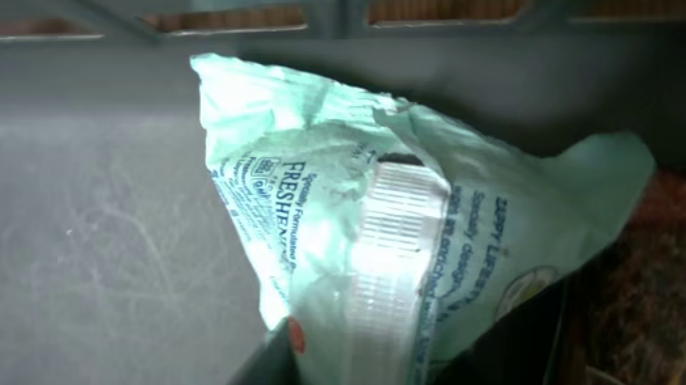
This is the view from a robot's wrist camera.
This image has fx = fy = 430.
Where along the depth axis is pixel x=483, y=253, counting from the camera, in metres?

That's 0.068 metres.

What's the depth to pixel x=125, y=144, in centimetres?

Around 10.1 centimetres.

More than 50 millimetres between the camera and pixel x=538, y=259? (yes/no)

yes

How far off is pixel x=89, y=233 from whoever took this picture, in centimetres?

10.6 centimetres, roughly.

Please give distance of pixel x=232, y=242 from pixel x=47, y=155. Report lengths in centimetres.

The distance is about 4.8 centimetres.

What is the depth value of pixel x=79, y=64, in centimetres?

9.8 centimetres, roughly.

